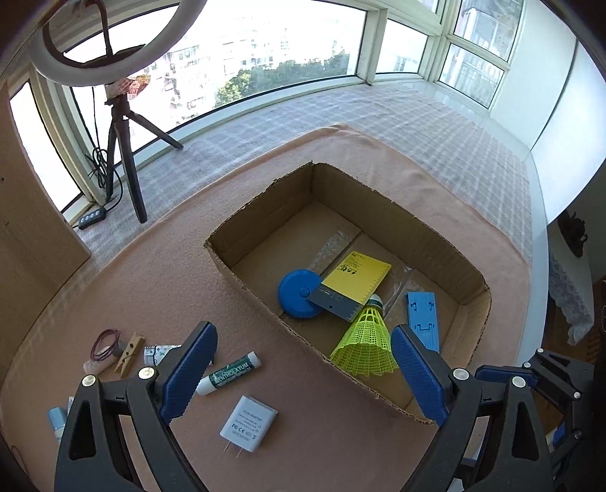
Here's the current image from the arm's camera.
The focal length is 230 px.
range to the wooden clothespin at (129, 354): 18.4 cm
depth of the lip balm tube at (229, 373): 18.8 cm
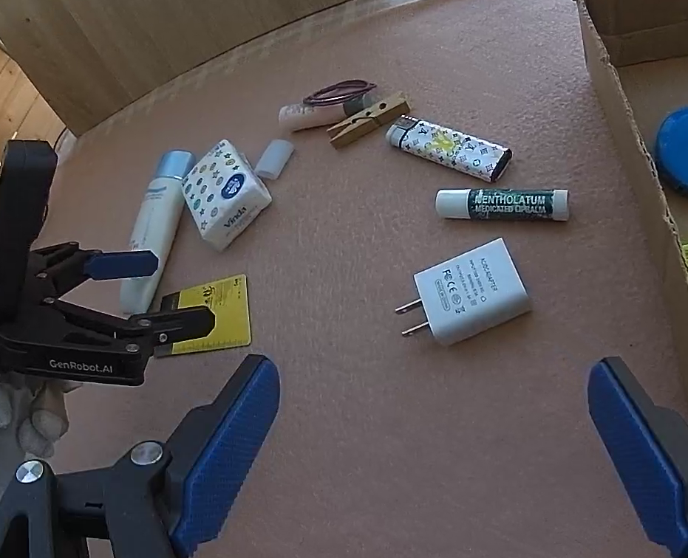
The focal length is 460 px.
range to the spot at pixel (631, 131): 14.8 cm
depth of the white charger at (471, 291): 19.9 cm
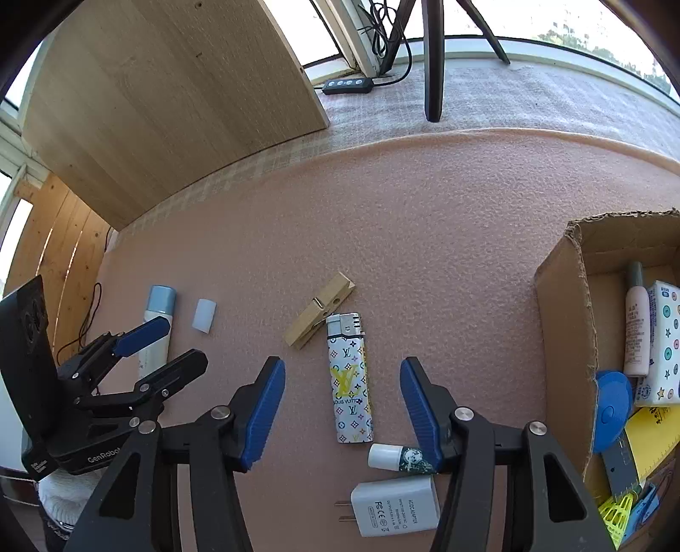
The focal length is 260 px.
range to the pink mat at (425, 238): 16.8 cm
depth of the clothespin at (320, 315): 17.1 cm
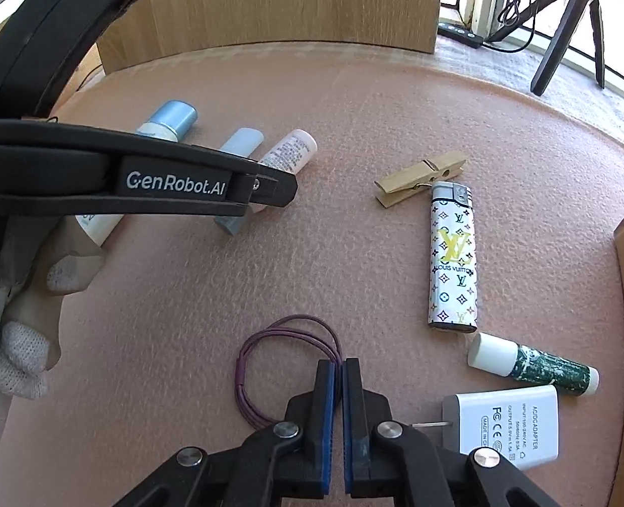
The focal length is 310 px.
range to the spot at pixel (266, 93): 24.4 cm
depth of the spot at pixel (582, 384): 8.9 cm
